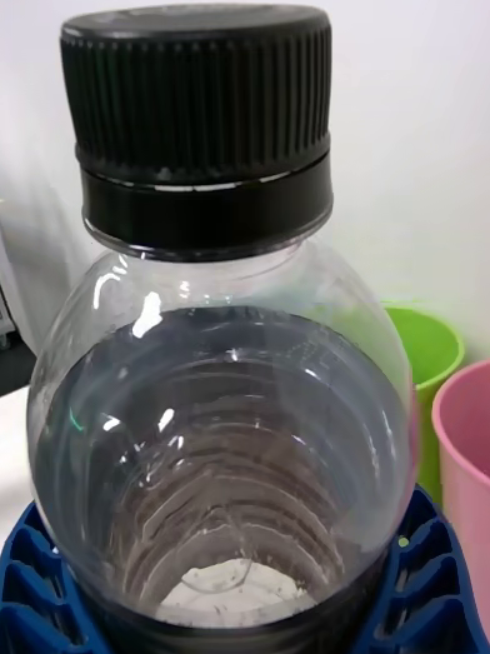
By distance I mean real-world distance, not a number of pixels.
Length of the straight line joining the point at column 401, row 54 and the point at column 410, row 190?
About 11 cm
does the point at column 5, row 248 sit closer to the lens than the point at column 23, row 215 does
Answer yes or no.
No
Need depth of the point at column 401, row 100 from the camera.
About 40 cm
